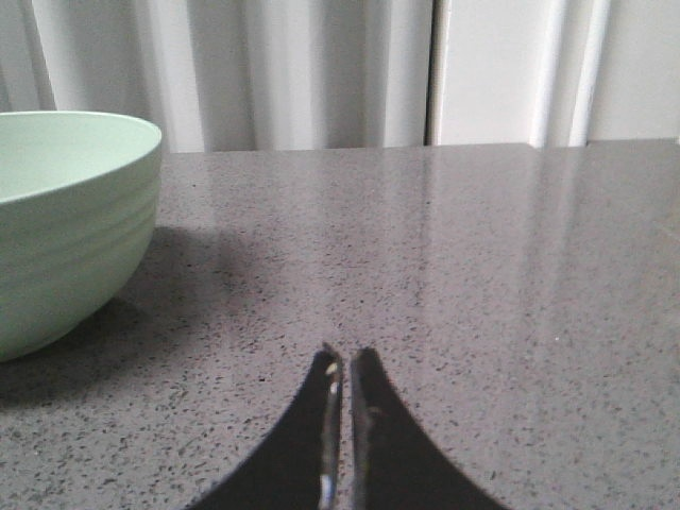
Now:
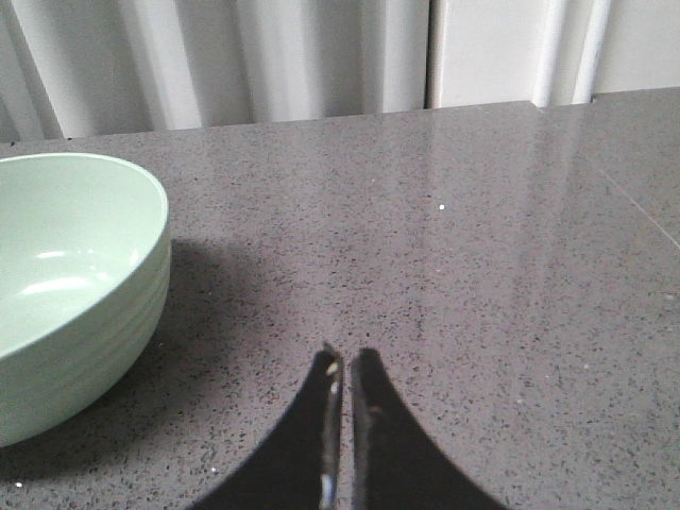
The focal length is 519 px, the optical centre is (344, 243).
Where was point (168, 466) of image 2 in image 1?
[131, 403]
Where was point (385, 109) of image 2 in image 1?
[386, 144]
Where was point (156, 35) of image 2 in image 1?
[170, 59]
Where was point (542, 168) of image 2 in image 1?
[541, 187]
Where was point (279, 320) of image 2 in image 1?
[269, 288]
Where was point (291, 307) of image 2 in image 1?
[282, 279]
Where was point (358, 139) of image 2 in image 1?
[358, 163]
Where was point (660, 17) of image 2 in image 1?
[649, 66]
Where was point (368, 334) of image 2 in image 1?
[362, 301]
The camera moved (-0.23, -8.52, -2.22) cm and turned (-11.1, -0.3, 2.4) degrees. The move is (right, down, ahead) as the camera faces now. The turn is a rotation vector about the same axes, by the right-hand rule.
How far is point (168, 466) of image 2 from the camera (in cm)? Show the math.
Same point in image 1: (131, 403)
Lens distortion: small
Corrected for the turn = (131, 403) rotated by (11.1, 0.3, -2.4) degrees = (147, 306)
Parallax in y = 306 − 466 = -160 px
Pixels from centre = 306 − 243 = 63 px
Depth = (focal length × move down − pixels from centre × move ahead) / parallax = (519 × (-8.52) − 63 × (-2.22)) / (-160) = (-4421.88 − (-139.86)) / (-160) = -4282.02 / (-160) = 26.8 cm
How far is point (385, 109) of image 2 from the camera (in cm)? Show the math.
Same point in image 1: (386, 144)
Lens distortion: small
Corrected for the turn = (386, 144) rotated by (11.1, 0.3, -2.4) degrees = (385, 32)
Parallax in y = 32 − 109 = -77 px
Pixels from centre = 32 − 243 = -211 px
Depth = (focal length × move down − pixels from centre × move ahead) / parallax = (519 × (-8.52) − (-211) × (-2.22)) / (-77) = (-4421.88 − 468.42) / (-77) = -4890.3 / (-77) = 63.5 cm
